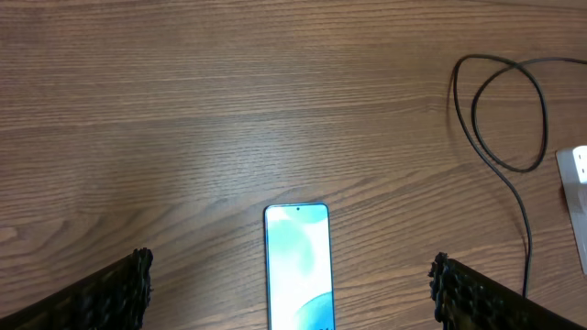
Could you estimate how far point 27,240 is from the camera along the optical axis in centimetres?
26.7

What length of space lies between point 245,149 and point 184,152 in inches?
2.54

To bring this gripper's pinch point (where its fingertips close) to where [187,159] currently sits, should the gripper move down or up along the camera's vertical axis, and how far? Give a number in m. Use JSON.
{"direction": "up", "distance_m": 0.041}

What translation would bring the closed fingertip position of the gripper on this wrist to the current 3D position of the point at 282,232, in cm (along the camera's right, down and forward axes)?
(-1.2, 4.0, 23.4)

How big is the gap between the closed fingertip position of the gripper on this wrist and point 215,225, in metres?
0.239

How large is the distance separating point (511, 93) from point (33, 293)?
2.167 ft

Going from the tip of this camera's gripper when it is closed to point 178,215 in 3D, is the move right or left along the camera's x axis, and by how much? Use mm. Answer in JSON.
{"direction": "left", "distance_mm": 119}

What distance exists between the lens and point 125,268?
3.36 inches

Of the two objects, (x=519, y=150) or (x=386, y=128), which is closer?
(x=386, y=128)

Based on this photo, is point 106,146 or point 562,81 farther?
point 562,81

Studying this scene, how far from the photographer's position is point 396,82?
1.341 ft

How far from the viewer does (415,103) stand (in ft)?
1.360

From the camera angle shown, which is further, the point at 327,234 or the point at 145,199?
the point at 327,234

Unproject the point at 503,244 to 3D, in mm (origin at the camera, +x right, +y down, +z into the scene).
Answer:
(308, 115, 434)

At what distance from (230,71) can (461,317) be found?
32.3cm

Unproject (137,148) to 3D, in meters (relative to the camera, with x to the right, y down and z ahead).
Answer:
(-0.160, -0.018, 0.303)

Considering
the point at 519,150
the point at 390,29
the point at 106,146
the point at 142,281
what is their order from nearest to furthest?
1. the point at 142,281
2. the point at 106,146
3. the point at 390,29
4. the point at 519,150

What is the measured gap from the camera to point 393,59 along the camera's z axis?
16.20 inches

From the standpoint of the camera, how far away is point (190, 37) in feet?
1.089

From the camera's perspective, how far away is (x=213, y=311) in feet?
1.007

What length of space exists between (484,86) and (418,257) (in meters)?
0.285

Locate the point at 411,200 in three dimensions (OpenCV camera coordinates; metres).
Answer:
(0.155, 0.046, 0.394)

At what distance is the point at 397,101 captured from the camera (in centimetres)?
40.6

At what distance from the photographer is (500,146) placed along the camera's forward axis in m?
0.453

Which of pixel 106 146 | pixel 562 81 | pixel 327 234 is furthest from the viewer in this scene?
pixel 562 81

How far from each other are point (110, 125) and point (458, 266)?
32.3cm

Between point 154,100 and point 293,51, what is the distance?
6.74 inches
